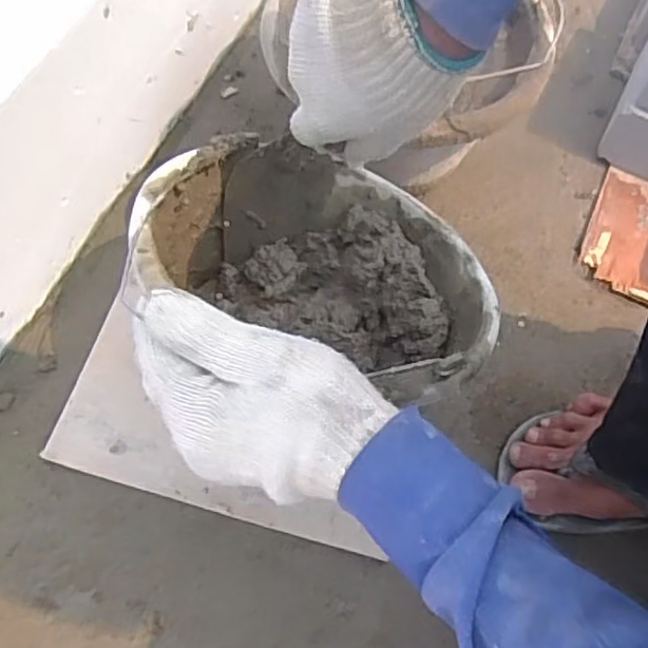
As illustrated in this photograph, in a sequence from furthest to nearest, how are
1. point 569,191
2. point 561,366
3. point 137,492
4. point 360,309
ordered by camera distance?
point 569,191 → point 561,366 → point 137,492 → point 360,309

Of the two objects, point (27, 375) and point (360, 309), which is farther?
point (27, 375)

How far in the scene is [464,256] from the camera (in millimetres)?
512

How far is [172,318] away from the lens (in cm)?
33.7

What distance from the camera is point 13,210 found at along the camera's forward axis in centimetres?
52.5

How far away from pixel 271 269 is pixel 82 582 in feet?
0.93

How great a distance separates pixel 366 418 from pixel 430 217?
0.848 ft

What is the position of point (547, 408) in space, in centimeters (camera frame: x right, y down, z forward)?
(20.1, 7.6, 60.7)

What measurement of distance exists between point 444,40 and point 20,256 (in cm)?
38.8

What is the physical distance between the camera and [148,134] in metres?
0.67

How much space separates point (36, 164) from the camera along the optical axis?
20.76 inches

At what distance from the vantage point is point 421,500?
307 mm

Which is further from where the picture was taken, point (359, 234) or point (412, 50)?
point (359, 234)

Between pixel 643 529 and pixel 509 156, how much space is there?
40.0cm

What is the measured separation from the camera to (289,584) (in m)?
0.54

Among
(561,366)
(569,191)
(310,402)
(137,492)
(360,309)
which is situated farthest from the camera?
(569,191)

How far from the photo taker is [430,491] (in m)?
0.31

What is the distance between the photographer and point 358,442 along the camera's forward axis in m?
0.32

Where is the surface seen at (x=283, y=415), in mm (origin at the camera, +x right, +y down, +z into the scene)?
(-19, 43, 318)

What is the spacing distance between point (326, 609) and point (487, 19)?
431mm

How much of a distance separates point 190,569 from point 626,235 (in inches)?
20.66

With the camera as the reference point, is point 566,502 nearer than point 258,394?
No

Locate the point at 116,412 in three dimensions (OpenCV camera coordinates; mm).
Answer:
(-176, 74, 577)
